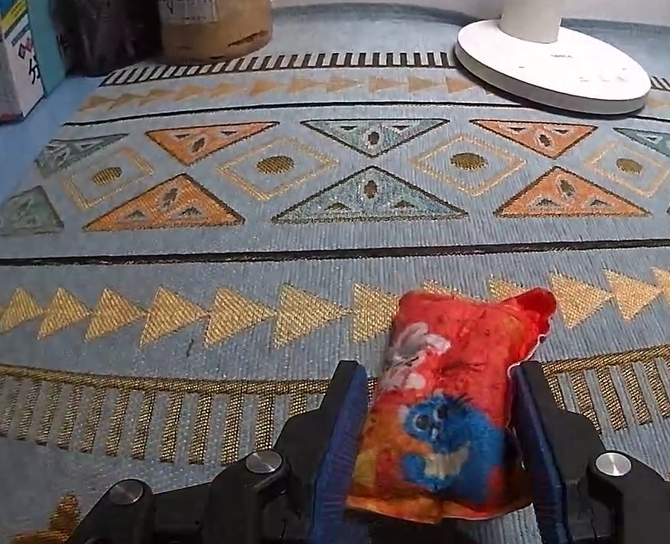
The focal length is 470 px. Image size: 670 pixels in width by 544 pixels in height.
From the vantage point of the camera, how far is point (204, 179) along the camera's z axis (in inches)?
9.23

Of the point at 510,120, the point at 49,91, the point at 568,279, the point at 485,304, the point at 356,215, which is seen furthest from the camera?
the point at 49,91

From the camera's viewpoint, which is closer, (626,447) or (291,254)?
(626,447)

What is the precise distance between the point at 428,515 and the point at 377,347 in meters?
0.069

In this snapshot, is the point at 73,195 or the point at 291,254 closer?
the point at 291,254

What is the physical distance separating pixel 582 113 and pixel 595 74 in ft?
0.142

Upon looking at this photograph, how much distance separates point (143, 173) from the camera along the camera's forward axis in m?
0.242

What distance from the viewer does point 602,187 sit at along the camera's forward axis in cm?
21.7

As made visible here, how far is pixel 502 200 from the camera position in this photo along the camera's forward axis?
0.211 m

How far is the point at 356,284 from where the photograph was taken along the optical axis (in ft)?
0.596

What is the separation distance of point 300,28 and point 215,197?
0.780 feet

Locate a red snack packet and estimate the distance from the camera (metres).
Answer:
[449,400], 0.111 metres

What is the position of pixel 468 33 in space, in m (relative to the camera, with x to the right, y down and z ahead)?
(0.098, -0.188, 0.325)

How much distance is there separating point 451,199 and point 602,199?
81 mm

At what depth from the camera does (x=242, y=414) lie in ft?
0.481

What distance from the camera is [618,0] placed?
34.7 cm

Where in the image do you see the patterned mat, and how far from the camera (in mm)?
[364,193], 219 mm

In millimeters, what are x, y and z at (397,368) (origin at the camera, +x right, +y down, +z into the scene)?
(17, 26, 126)

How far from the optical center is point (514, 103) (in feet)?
0.917
